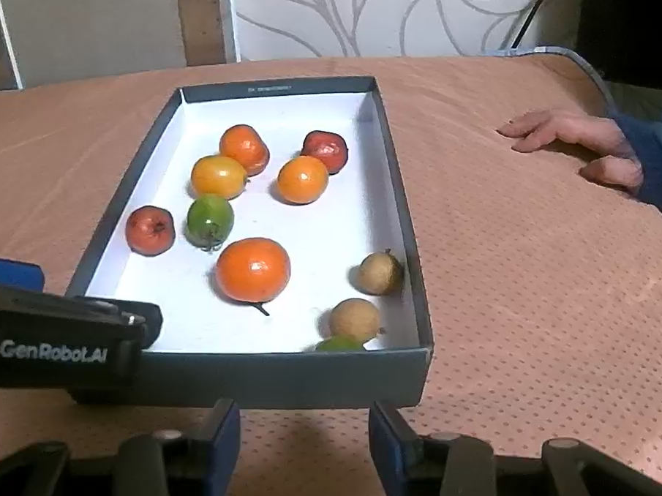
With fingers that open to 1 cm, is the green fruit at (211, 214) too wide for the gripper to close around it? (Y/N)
Y
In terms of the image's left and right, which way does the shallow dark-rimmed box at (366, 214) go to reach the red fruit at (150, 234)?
left
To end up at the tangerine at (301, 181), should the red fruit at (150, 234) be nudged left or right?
right
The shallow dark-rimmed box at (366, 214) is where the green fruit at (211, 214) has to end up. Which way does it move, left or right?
right
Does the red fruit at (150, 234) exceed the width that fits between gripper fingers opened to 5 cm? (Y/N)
N
